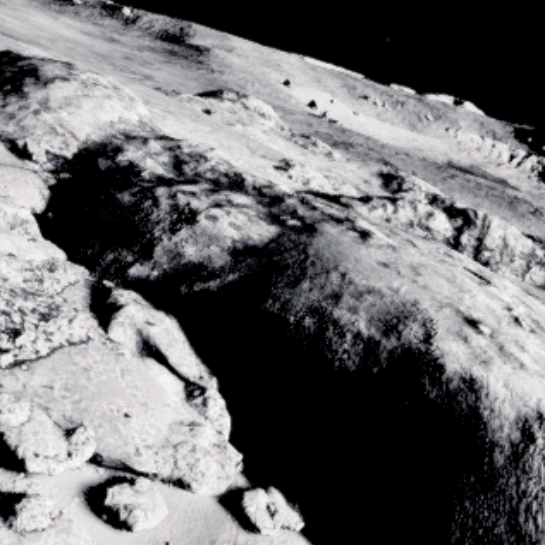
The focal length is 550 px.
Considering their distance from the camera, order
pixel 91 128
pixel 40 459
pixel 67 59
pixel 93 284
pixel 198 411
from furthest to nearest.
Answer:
1. pixel 67 59
2. pixel 91 128
3. pixel 93 284
4. pixel 198 411
5. pixel 40 459

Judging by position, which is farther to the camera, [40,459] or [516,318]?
[516,318]

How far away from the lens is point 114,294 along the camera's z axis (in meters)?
6.84

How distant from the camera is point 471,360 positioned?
6.41m

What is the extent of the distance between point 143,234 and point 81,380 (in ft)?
9.67

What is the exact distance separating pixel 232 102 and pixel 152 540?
36077mm

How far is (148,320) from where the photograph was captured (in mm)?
6645

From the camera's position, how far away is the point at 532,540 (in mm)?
5383

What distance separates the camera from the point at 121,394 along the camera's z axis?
5442 millimetres

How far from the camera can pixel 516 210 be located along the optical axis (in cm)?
4713

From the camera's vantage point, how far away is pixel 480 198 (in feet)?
156

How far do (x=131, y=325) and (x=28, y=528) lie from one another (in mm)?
2763

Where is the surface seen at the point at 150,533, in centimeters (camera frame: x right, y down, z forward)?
(-103, 227, 477)

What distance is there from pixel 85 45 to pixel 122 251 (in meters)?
81.6

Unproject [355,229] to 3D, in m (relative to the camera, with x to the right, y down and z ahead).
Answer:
(1.48, -0.72, 9.57)

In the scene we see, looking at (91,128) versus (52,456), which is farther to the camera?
(91,128)

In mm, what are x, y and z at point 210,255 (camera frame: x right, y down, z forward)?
(-802, -206, 7752)

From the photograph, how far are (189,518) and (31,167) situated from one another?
22.6 ft

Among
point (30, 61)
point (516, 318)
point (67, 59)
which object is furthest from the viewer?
point (67, 59)

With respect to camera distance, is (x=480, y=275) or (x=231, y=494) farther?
(x=480, y=275)

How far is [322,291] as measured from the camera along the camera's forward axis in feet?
23.7

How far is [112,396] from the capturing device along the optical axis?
5366 mm

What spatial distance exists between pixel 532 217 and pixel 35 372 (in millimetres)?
48263
